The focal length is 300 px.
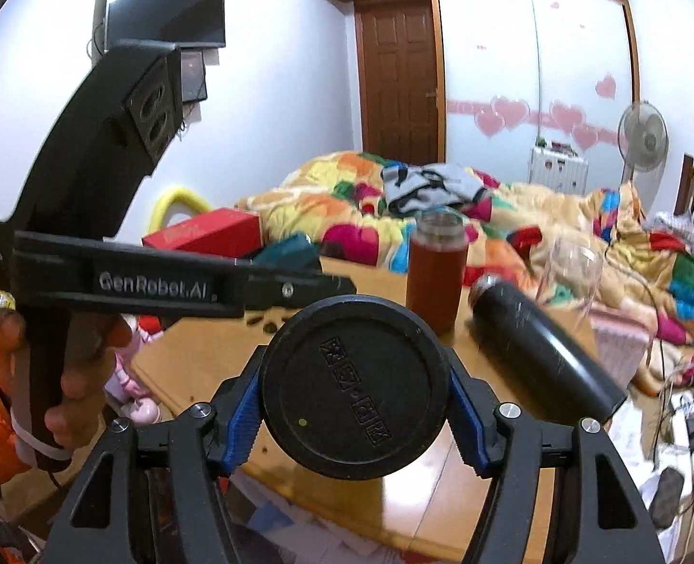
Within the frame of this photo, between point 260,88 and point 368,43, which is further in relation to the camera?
point 368,43

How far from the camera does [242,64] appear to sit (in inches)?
53.90

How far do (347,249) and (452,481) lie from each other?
529 mm

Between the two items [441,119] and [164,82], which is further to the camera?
[441,119]

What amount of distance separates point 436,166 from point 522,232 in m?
0.472

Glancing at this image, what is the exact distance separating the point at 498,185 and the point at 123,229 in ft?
5.417

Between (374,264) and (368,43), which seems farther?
(368,43)

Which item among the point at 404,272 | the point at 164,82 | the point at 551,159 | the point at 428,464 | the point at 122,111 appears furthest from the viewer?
the point at 551,159

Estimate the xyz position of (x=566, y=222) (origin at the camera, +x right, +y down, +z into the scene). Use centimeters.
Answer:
(71.7, -19.3, 75.9)

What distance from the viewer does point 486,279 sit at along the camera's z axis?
307mm

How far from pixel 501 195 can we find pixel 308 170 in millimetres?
783

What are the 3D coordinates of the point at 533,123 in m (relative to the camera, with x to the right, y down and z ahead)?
(1.329, -1.132, 1.579)

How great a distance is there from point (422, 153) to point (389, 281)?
2.672 meters

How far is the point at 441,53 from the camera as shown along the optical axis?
1568 mm

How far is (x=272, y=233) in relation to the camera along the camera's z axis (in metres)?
0.730

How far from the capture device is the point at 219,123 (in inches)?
54.77

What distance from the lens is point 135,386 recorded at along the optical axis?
1.301 ft

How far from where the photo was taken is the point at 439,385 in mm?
90

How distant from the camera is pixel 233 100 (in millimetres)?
1422

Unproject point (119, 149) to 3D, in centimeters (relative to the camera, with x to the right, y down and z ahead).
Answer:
(-9.0, -5.2, 8.2)

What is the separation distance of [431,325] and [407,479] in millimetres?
170

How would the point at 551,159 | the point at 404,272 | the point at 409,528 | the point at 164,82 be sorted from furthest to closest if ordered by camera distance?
the point at 551,159, the point at 404,272, the point at 409,528, the point at 164,82

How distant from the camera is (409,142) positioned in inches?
105.39
